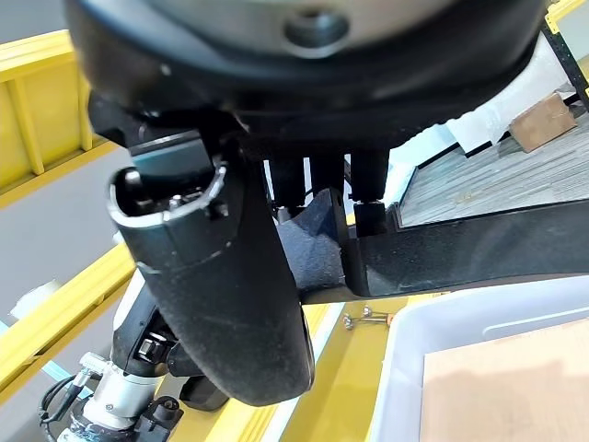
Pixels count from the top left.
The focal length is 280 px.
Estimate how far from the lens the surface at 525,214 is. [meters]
0.100 m

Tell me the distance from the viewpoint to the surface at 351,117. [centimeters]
6.2 cm

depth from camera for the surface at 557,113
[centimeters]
120.4 cm

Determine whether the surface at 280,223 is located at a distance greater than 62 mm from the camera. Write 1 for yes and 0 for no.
1

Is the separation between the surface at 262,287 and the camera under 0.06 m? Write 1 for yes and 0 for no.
0

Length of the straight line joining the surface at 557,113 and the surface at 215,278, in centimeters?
171.3 cm

